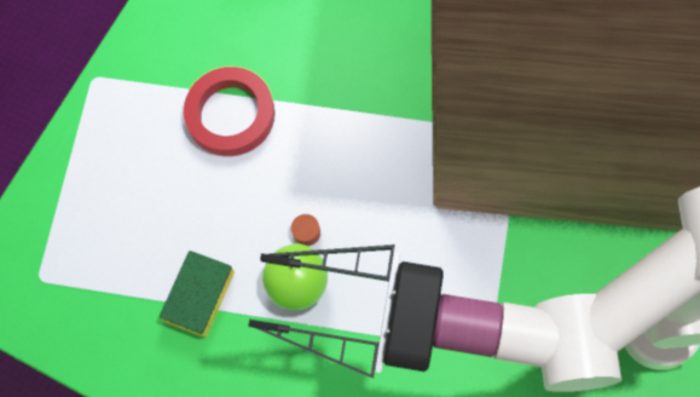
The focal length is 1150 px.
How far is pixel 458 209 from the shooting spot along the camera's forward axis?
139.6 centimetres

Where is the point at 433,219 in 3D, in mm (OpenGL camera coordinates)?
(101, -26, -1397)

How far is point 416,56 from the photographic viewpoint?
1473 mm

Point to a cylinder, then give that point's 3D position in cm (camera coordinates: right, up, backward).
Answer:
(306, 229), at (-5.2, -3.7, -138.1)

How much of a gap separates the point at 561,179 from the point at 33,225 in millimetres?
654

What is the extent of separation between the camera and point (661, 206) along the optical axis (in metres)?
1.297

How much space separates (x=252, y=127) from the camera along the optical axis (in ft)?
4.686

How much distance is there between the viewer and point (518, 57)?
3.266 ft

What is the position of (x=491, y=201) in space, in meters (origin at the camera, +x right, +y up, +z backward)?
(0.167, -0.004, -1.353)

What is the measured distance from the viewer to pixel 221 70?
57.38 inches

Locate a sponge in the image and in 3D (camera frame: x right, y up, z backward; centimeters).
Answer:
[197, 293], at (-18.0, -11.2, -135.9)

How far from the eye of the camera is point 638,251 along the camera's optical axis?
136.7 centimetres

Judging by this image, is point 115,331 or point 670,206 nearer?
point 670,206

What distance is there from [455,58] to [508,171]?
0.271m

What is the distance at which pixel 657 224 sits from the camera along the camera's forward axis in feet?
4.450

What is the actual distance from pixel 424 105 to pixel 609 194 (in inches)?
11.05

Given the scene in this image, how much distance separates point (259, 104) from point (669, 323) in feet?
1.858
